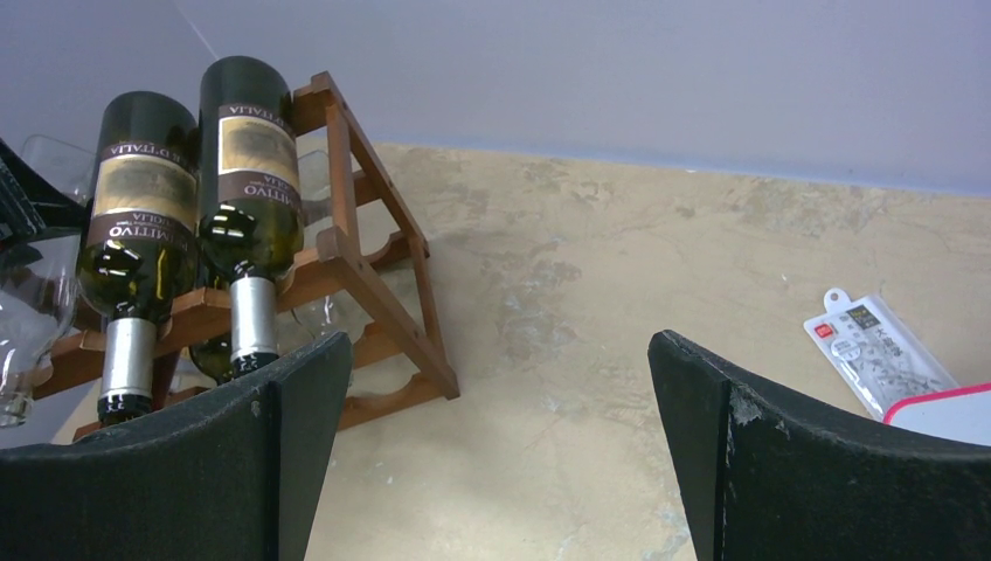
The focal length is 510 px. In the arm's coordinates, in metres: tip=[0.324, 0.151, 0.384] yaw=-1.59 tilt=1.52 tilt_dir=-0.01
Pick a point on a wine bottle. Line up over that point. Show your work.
Wine bottle: at (136, 265)
Going straight down, the gripper lands at: (606, 545)
Offset right in the picture ≈ -0.292 m
Offset up in the picture ≈ 0.148 m
Picture right, in the arm's axes = (cos(yaw), sin(yaw)) = (cos(-1.59), sin(-1.59)) = (-0.019, -1.000)
Picture up, in the arm's axes = (-sin(yaw), cos(yaw)) = (1.000, -0.019)
Move = offset right × picture right + offset up × picture up = -0.292 × (-0.019, -1.000) + 0.148 × (1.000, -0.019) = (0.154, 0.289) m
Target = tip + move = (0.324, 0.151) + (0.154, 0.289) = (0.478, 0.440) m
Length of the move = √(0.154² + 0.289²) = 0.327 m
Already lined up (within 0.02 m)? 0.327 ≥ 0.02, so no
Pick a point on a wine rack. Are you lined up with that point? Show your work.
Wine rack: at (332, 268)
Going straight down, the gripper lands at: (606, 545)
Offset right in the picture ≈ -0.148 m
Offset up in the picture ≈ 0.139 m
Picture right, in the arm's axes = (cos(yaw), sin(yaw)) = (cos(-1.59), sin(-1.59)) = (-0.019, -1.000)
Picture up, in the arm's axes = (-sin(yaw), cos(yaw)) = (1.000, -0.019)
Move = offset right × picture right + offset up × picture up = -0.148 × (-0.019, -1.000) + 0.139 × (1.000, -0.019) = (0.142, 0.145) m
Target = tip + move = (0.324, 0.151) + (0.142, 0.145) = (0.466, 0.296) m
Length of the move = √(0.142² + 0.145²) = 0.203 m
Lined up (within 0.02 m)? 0.203 ≥ 0.02, so no
